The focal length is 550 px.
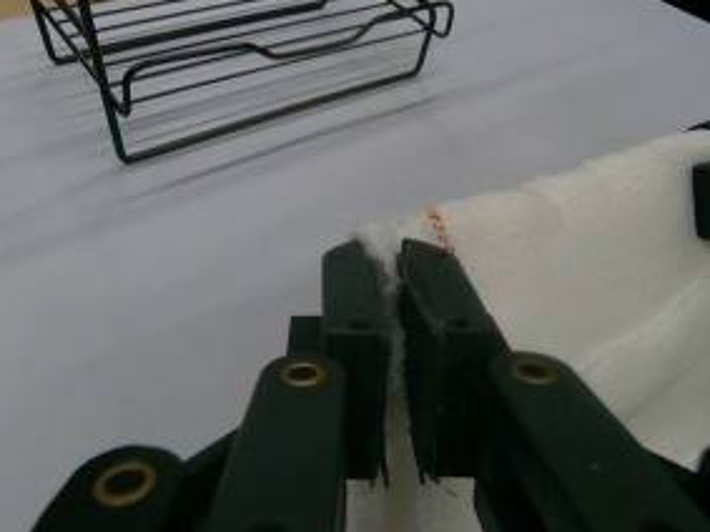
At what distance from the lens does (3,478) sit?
0.528 ft

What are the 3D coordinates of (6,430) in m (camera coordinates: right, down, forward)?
(-0.113, 0.053, 0.170)

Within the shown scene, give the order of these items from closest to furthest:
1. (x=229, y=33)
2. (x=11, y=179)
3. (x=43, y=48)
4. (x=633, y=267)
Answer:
1. (x=633, y=267)
2. (x=11, y=179)
3. (x=43, y=48)
4. (x=229, y=33)

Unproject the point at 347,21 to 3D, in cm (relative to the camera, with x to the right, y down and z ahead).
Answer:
(-0.6, -17.9, 39.3)

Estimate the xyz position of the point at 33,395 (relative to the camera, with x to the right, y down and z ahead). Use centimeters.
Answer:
(-10.9, 4.4, 17.9)

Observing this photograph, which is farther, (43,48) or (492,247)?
(43,48)

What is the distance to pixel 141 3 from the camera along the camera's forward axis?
373mm

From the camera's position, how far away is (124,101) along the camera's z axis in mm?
281

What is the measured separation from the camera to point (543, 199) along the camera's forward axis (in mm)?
124

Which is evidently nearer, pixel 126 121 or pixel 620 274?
pixel 620 274

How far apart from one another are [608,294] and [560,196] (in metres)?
0.029

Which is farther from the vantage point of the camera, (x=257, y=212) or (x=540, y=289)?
(x=257, y=212)

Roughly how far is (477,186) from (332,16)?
0.197 metres

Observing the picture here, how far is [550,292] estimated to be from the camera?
127 millimetres

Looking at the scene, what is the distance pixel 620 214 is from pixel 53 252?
208 mm

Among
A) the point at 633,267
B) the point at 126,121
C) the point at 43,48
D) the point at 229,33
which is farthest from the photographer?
the point at 229,33

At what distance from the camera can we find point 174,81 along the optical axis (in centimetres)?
31.2

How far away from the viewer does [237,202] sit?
254 millimetres

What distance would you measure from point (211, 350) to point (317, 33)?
0.850ft

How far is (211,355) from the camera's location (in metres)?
0.199

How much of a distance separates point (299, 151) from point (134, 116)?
0.092m

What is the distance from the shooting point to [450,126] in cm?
32.0

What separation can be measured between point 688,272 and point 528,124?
0.676ft
